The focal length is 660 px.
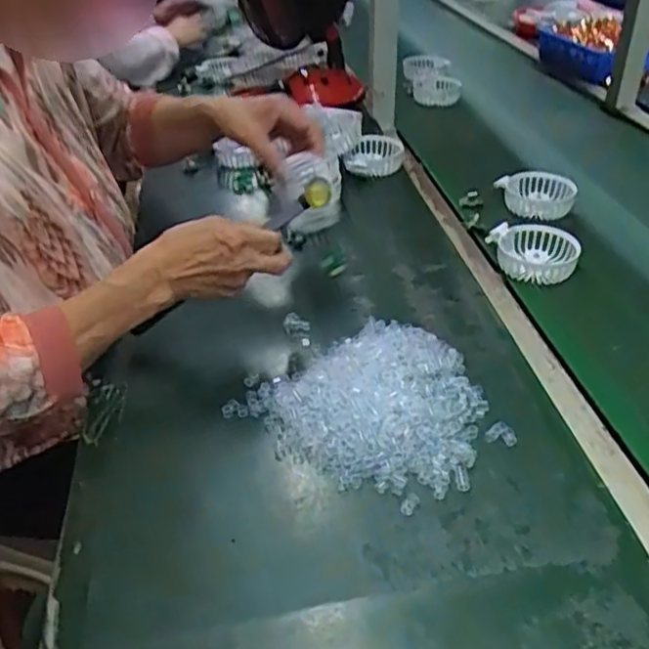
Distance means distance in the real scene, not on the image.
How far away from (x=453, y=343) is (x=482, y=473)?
175 millimetres

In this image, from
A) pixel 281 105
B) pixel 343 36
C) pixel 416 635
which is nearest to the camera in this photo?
pixel 416 635

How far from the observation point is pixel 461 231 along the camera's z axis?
0.877 m

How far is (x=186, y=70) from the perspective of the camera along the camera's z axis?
150.0 centimetres

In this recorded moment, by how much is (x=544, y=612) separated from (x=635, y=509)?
0.124 metres

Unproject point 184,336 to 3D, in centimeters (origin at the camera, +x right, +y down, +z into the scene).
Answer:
(-14.9, 1.3, 70.3)

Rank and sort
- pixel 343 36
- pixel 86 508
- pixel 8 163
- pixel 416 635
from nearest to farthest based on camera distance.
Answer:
pixel 416 635, pixel 86 508, pixel 8 163, pixel 343 36

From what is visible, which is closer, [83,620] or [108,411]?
[83,620]

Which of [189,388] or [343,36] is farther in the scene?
[343,36]

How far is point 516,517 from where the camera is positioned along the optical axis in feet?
1.649

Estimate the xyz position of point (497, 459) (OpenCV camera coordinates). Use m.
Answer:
(0.143, 0.112, 0.552)

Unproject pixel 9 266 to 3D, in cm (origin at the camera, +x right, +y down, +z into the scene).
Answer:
(-27.8, -5.1, 58.5)

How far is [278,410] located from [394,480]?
12.8 cm

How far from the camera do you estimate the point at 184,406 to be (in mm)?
646

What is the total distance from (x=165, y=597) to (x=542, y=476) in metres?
0.304

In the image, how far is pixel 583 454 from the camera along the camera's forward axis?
549 mm

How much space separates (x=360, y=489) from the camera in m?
0.536

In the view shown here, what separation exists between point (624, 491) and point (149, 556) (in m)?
0.372

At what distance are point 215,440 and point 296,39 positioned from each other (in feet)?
3.411

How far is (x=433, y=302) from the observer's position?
749 mm

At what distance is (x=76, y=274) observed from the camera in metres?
0.654

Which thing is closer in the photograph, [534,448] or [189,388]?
[534,448]

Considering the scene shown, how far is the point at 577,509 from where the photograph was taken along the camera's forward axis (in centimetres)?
50.4
